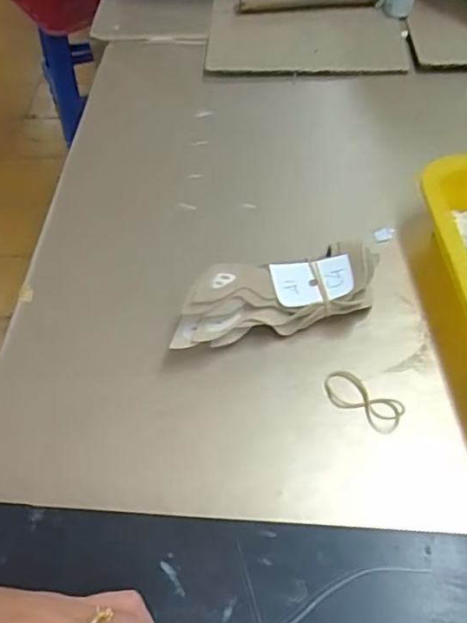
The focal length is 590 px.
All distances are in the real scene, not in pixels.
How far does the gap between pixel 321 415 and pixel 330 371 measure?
0.032 m

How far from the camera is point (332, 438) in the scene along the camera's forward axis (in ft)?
1.153

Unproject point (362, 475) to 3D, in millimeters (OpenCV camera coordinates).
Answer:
(74, 94, 332)

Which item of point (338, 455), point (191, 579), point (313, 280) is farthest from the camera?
point (313, 280)

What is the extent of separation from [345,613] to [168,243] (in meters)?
0.302

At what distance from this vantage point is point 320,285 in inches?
15.60

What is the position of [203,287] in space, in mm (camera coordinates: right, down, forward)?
(-19, -15, 375)

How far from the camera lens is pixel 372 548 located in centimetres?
28.6

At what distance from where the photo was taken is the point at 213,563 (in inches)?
11.25

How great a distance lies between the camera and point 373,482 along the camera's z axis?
1.079 ft

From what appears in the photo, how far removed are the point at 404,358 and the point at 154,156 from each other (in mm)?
288

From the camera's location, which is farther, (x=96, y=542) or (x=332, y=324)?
(x=332, y=324)

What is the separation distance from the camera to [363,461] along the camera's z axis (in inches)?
13.36

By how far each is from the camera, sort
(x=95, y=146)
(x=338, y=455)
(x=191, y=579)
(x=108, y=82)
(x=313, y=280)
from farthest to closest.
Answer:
(x=108, y=82) → (x=95, y=146) → (x=313, y=280) → (x=338, y=455) → (x=191, y=579)

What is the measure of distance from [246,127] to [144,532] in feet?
1.279

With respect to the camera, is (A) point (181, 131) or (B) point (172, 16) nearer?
(A) point (181, 131)

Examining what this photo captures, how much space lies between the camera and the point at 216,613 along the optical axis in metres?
0.270

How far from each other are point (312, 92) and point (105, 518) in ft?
1.467

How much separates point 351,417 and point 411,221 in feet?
0.613

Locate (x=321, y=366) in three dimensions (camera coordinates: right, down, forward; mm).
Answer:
(58, 36, 384)

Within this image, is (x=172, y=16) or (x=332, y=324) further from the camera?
(x=172, y=16)

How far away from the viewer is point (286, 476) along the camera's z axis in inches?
13.13

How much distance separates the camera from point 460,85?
1.920 ft
